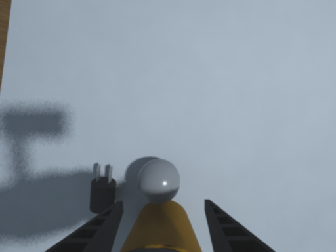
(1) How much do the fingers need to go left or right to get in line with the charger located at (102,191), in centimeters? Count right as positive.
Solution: -6.4
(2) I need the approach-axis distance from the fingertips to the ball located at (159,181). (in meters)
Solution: 0.018
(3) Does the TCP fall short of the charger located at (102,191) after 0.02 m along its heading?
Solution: Yes.
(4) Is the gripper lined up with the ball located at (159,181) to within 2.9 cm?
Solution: Yes.
